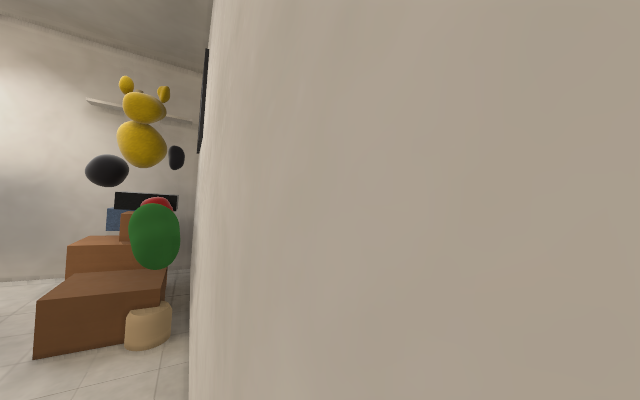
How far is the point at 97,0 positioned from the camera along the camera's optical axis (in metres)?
1.96

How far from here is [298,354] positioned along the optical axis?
125 mm

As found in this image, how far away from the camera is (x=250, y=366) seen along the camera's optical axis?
207 millimetres

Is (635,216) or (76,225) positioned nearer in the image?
(635,216)

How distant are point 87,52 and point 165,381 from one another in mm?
3347

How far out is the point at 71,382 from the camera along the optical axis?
4.005 ft

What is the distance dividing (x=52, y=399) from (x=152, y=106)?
1958 mm

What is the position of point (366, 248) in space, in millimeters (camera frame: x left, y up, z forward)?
(-17, -17, 83)

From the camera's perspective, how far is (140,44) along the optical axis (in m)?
2.53

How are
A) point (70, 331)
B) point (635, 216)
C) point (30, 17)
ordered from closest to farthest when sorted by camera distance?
point (635, 216)
point (70, 331)
point (30, 17)

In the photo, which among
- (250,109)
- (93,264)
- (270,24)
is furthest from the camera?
(93,264)

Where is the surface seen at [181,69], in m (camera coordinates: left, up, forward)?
(1.766, 1.664, 2.947)

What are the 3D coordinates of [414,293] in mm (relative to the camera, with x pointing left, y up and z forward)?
(-26, -26, 65)

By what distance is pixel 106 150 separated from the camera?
2630 mm

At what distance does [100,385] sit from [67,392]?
12.7 centimetres

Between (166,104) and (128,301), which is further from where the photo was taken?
(166,104)

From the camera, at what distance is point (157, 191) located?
2.88m

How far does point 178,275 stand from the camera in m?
2.83

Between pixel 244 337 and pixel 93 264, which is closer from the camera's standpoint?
pixel 244 337

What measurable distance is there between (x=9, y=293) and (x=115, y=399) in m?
2.03

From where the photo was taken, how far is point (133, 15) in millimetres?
2102

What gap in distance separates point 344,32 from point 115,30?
3.45 meters

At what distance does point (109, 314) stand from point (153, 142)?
1.37m
